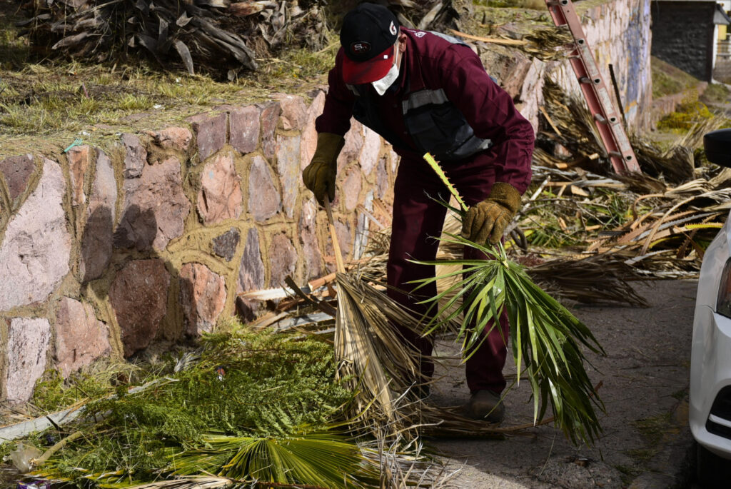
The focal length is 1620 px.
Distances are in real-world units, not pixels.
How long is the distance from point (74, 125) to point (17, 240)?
1.39 meters

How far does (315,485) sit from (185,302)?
3246 mm

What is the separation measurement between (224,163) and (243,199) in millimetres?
458

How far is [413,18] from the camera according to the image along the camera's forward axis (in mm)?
13531

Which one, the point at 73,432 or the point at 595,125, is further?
the point at 595,125

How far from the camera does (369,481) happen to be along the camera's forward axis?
5.55 m

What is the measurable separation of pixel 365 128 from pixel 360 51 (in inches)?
205

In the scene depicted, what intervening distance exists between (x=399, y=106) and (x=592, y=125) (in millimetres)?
9192

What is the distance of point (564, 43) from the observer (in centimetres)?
1575

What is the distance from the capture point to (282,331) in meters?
8.82

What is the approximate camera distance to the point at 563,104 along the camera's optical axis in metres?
16.1

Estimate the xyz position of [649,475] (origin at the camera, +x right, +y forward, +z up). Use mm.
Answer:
(1028, 5883, -838)

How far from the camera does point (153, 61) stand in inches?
423

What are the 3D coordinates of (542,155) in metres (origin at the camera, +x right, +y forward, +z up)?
(1.71, 15.67, 0.85)

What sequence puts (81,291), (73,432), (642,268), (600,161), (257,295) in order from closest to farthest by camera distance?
(73,432)
(81,291)
(257,295)
(642,268)
(600,161)

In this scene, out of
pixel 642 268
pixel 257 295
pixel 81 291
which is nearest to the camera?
pixel 81 291

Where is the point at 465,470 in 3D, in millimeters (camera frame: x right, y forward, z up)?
(372, 6062, -842)

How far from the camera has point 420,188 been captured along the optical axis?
7.07 m

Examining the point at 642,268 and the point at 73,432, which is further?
the point at 642,268

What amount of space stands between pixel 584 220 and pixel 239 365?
6888mm

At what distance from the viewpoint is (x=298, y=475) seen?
215 inches

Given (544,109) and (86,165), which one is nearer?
(86,165)

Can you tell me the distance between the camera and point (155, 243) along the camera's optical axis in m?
8.03
